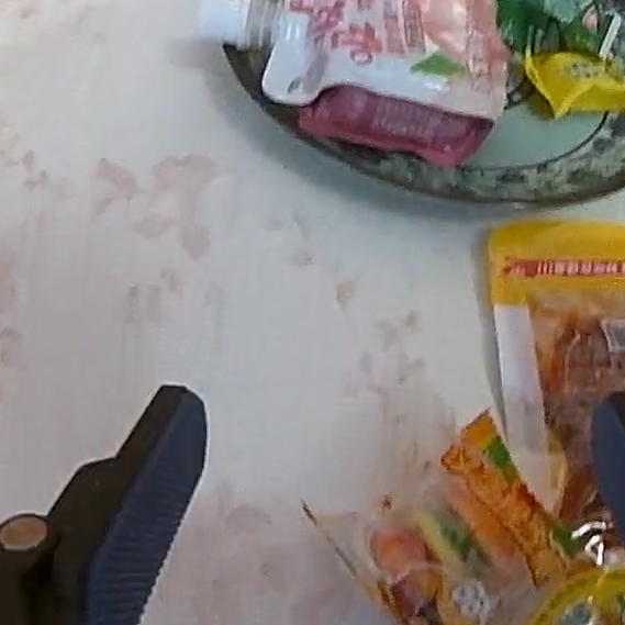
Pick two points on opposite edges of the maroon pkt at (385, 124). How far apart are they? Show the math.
Real span ≈ 5.4 cm
Edges: (308, 105), (479, 147)
Span in the image = √((479 − 308)² + (147 − 105)²) = 176 px
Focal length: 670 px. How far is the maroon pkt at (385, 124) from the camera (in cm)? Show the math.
Distance from the camera = focal length × real span / span in the image = 670 × 5.4 / 176 = 20.6 cm
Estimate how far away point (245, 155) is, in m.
0.212
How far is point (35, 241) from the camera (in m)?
0.181
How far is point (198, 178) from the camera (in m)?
0.204
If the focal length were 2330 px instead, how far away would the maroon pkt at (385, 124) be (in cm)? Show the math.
Distance from the camera = focal length × real span / span in the image = 2330 × 5.4 / 176 = 71.5 cm
